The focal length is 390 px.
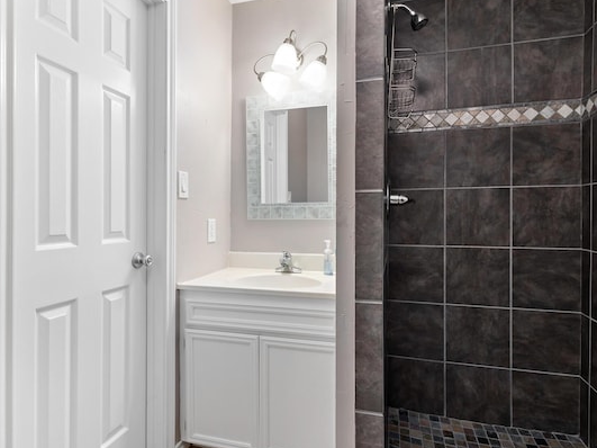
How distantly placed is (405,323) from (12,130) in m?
1.67

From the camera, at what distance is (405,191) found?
182cm

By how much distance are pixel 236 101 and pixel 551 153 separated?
1606mm

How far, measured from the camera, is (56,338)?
1.18 metres

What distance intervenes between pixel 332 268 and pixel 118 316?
39.2 inches

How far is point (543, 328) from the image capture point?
1682mm

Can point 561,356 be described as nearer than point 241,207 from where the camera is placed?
Yes

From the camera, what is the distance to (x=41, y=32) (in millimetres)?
1104

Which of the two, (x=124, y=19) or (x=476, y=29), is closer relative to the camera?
(x=124, y=19)

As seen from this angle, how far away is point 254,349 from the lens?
1.60 meters

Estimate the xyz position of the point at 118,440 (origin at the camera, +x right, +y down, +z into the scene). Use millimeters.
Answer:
(-686, 825, 1460)

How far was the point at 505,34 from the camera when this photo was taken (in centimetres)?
171

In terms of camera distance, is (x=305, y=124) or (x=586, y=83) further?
(x=305, y=124)

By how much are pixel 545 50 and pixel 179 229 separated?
69.3 inches

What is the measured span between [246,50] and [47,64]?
1.29 metres

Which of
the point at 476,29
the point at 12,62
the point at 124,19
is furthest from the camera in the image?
the point at 476,29

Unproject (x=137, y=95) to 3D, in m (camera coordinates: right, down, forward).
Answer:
(-0.65, -0.52, 1.55)

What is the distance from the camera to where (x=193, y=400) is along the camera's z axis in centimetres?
168

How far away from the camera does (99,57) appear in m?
1.35

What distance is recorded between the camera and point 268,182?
2203mm

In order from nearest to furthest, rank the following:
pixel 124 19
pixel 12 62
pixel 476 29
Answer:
pixel 12 62 → pixel 124 19 → pixel 476 29

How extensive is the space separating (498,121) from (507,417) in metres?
1.30

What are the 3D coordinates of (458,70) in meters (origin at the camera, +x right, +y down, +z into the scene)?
(0.72, -0.69, 1.76)
